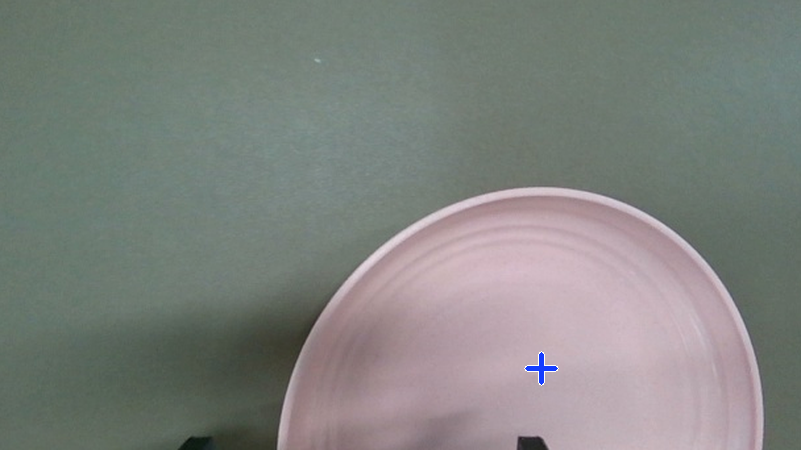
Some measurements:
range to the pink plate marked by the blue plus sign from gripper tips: 8.8 centimeters
